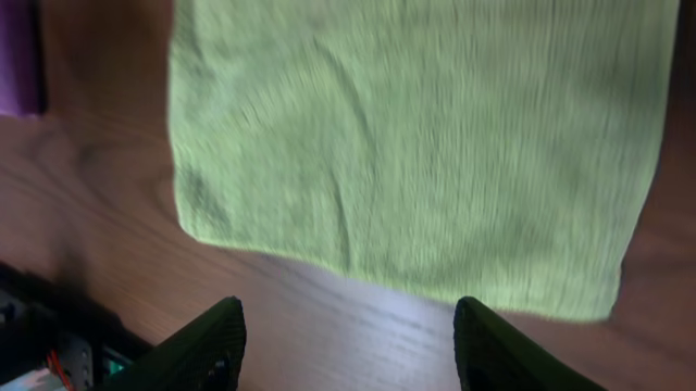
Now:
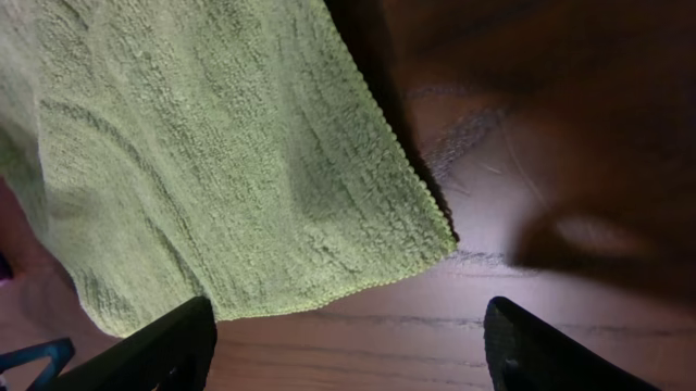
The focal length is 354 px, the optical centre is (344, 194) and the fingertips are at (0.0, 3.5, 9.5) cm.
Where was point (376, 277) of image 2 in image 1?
[543, 308]
